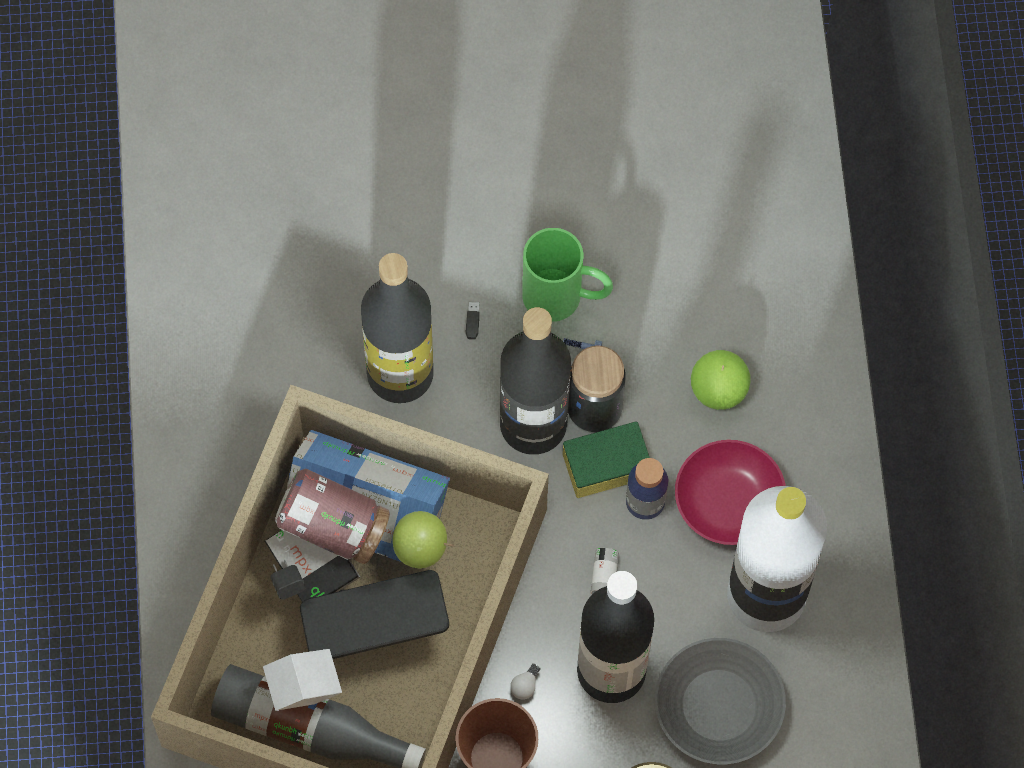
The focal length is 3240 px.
How wide should I open the fingers to get around the jar at column 596, row 388, in feet? Return JSON.
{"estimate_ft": 0.2}

What is the depth value of the bottle at column 397, row 334, in feet? Return JSON.
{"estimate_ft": 11.4}

Does the block at column 302, row 679 have a width larger than 0.4 feet? Return JSON.
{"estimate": false}

From this vantage point, how far off is the block at column 302, row 679, in feet? Return JSON.
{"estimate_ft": 11.2}

